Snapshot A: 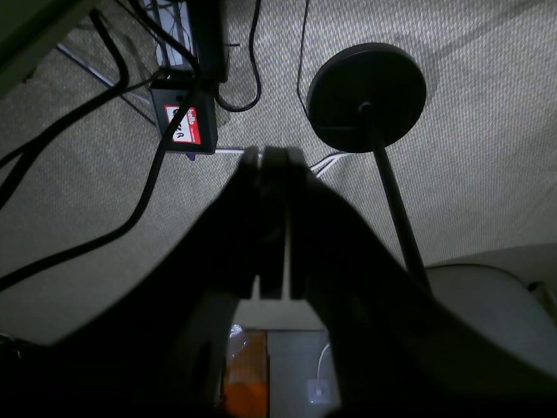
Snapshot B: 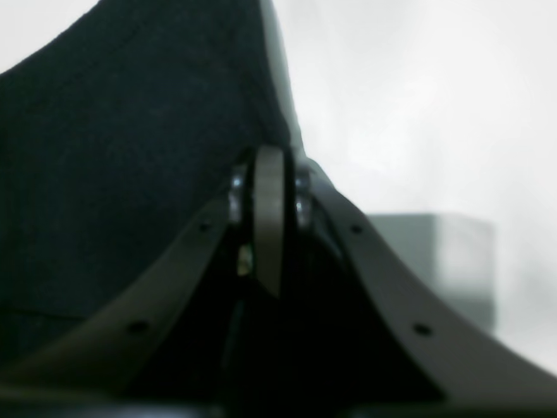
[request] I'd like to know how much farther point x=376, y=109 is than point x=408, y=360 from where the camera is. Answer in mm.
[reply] 104mm.
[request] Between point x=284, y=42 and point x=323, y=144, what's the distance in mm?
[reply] 52mm.
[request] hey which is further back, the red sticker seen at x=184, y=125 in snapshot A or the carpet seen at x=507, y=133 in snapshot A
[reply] The carpet.
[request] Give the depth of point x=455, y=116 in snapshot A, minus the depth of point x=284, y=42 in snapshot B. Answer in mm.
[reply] 500mm.
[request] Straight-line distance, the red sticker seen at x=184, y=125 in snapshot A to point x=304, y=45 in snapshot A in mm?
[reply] 236mm.
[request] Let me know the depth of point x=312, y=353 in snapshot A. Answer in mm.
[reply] 1488mm.
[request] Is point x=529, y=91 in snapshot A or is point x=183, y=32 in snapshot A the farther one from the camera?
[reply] Point x=529, y=91 in snapshot A.
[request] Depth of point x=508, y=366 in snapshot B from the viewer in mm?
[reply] 50mm.
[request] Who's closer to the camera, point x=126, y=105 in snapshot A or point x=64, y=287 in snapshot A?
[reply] Point x=126, y=105 in snapshot A.
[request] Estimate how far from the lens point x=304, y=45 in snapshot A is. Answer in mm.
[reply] 556mm.
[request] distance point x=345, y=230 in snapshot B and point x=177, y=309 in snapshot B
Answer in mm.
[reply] 43mm.
